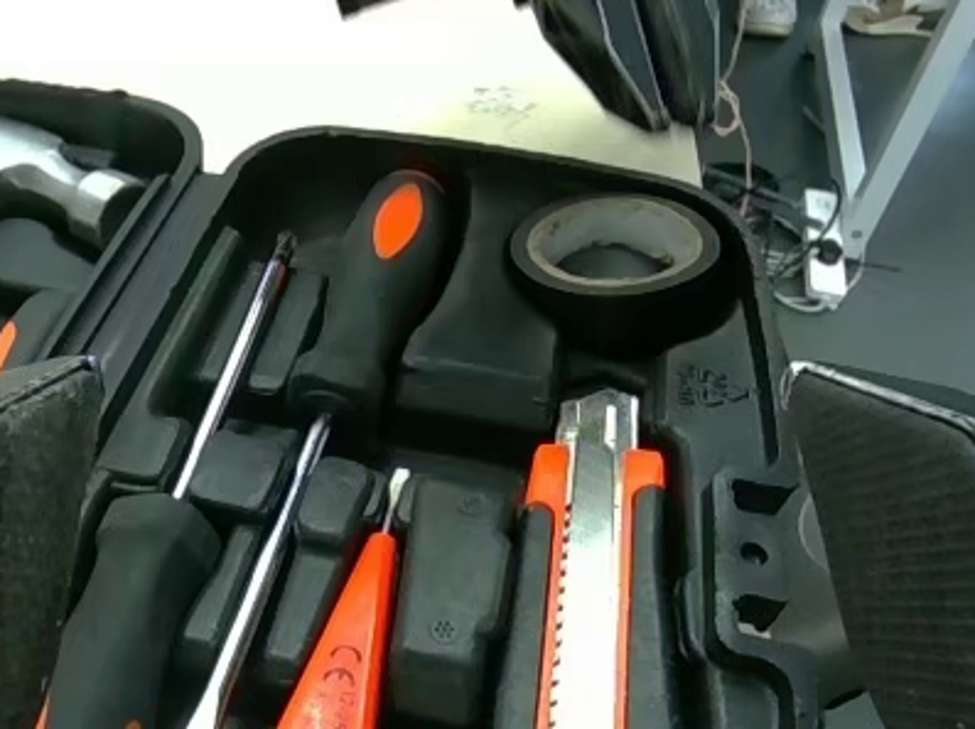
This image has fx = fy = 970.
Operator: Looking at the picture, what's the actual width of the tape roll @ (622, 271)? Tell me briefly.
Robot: 4.5 cm wide.
